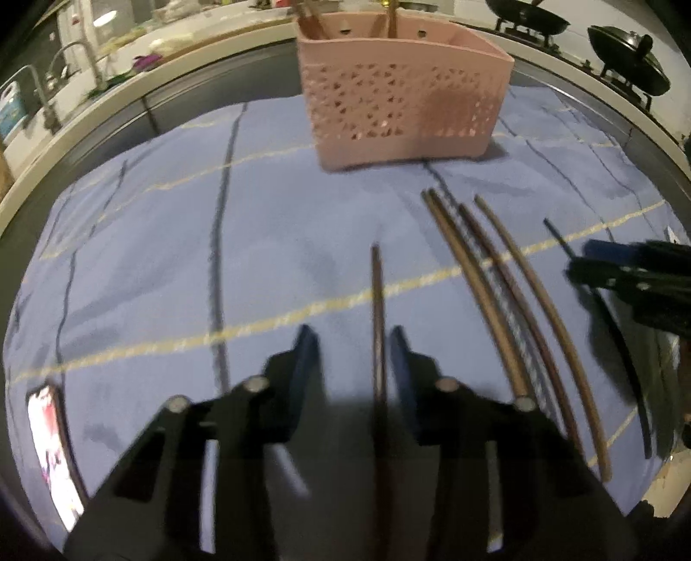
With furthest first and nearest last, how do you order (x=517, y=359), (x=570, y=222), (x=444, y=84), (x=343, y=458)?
1. (x=570, y=222)
2. (x=444, y=84)
3. (x=517, y=359)
4. (x=343, y=458)

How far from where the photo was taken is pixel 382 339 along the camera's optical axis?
0.405 feet

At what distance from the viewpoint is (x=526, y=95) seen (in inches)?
13.66

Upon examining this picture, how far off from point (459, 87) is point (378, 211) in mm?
114

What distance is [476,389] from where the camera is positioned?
110 millimetres

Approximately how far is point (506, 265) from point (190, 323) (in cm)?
18.9

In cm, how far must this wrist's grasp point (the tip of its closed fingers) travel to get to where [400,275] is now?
4.6

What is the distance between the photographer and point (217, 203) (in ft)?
0.569

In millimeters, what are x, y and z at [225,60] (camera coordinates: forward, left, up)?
(372, 256, 439)

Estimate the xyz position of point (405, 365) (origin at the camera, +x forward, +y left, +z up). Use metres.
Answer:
(0.091, -0.020, -0.034)

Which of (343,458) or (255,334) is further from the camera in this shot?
(255,334)

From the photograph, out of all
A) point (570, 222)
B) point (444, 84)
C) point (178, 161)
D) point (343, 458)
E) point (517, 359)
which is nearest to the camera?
point (343, 458)

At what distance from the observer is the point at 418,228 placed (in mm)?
161

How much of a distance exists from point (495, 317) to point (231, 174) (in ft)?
0.702

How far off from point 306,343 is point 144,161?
30.4cm

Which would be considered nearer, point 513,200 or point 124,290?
point 124,290

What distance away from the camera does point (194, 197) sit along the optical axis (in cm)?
17.9

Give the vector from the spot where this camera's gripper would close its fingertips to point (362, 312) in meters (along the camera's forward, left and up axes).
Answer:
(0.001, -0.007, 0.015)

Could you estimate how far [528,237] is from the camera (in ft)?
0.521

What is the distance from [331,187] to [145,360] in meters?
0.165

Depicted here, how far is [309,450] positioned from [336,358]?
45mm

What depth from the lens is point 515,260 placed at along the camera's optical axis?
0.148 meters

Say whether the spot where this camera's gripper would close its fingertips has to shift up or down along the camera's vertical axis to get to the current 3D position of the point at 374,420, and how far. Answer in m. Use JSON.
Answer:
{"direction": "down", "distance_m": 0.030}

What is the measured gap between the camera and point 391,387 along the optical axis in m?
0.112

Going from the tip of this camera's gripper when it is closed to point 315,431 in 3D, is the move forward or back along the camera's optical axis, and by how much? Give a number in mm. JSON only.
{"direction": "back", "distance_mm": 30}

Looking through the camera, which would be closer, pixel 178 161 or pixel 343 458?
pixel 343 458

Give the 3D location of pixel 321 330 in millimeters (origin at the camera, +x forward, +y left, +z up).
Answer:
(126, 14, -28)
